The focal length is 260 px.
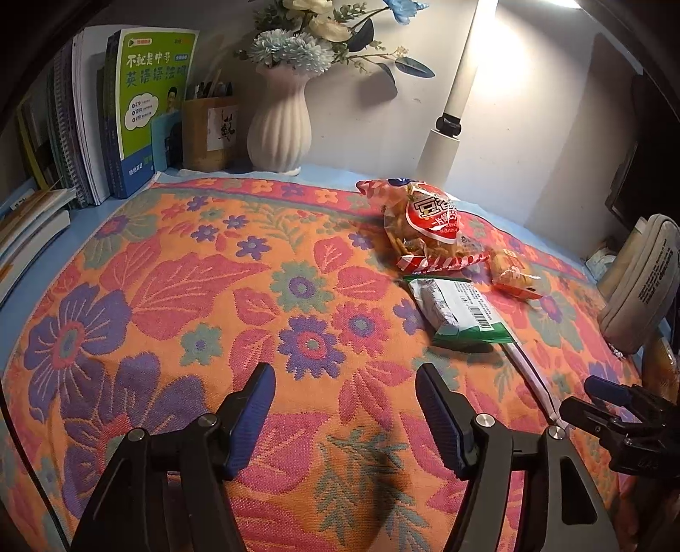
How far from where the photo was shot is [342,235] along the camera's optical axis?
0.799ft

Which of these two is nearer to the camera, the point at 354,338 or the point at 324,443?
the point at 324,443

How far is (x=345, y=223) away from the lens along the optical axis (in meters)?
0.257

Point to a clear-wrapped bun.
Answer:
(512,271)

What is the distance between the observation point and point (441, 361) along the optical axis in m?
0.163

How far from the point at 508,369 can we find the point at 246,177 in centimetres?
34.0

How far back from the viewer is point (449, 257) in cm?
20.9

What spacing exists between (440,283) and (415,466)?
5.23 inches

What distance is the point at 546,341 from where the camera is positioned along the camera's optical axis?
19.8 cm

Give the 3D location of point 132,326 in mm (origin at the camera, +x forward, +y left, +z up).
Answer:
(129, 135, -17)

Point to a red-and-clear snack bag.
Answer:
(425, 221)

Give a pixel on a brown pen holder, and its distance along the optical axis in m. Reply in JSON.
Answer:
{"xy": [211, 131], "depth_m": 0.290}

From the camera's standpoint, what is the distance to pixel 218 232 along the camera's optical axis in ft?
0.691

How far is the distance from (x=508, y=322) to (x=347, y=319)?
152 mm

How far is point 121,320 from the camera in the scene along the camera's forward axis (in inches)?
5.05

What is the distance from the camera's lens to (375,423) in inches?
5.00

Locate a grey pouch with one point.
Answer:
(641, 289)

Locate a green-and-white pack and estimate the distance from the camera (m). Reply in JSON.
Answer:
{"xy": [460, 312], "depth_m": 0.172}

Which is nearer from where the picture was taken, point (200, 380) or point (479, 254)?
point (200, 380)

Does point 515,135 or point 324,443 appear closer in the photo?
point 324,443

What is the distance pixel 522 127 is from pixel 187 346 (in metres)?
0.549

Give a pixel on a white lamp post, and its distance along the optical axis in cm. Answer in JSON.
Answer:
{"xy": [446, 127], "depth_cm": 27.8}

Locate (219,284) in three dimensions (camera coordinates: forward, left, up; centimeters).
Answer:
(17.0, 8.6, 1.2)
